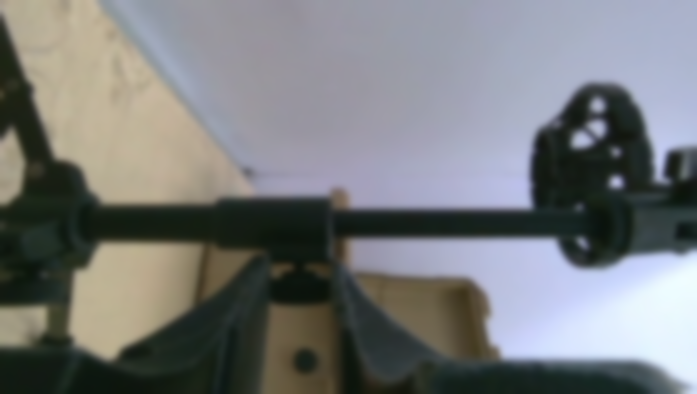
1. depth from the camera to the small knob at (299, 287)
approximately 13.8 centimeters
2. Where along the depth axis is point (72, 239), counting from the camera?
approximately 13.7 centimeters
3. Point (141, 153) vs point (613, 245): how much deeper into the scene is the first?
approximately 20.3 centimeters
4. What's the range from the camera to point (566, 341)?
approximately 88.6 centimeters
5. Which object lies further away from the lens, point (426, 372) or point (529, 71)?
point (529, 71)
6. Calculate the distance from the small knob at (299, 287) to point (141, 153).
approximately 27.3 centimeters
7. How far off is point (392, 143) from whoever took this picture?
approximately 70.4 centimeters
